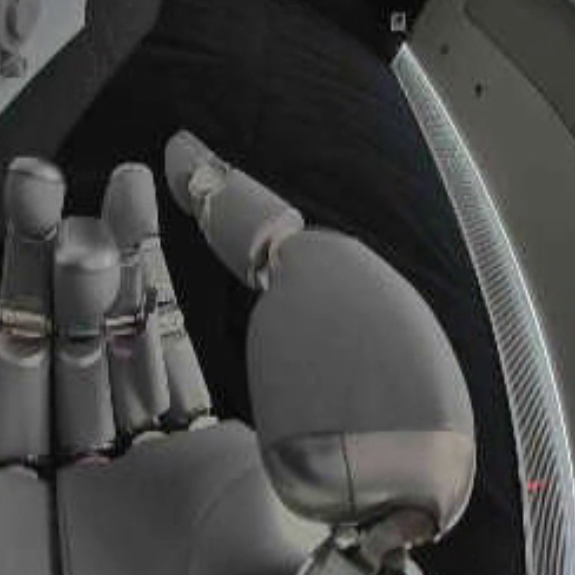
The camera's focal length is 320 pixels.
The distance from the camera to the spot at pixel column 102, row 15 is 1.1 feet.
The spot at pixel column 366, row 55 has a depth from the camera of 9.6 feet.
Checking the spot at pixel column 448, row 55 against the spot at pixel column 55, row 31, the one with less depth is the spot at pixel column 55, row 31.
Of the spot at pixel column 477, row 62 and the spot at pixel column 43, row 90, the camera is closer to the spot at pixel column 43, row 90.
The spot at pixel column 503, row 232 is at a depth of 6.5 feet.
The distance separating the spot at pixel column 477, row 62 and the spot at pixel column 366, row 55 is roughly 3.7 feet.
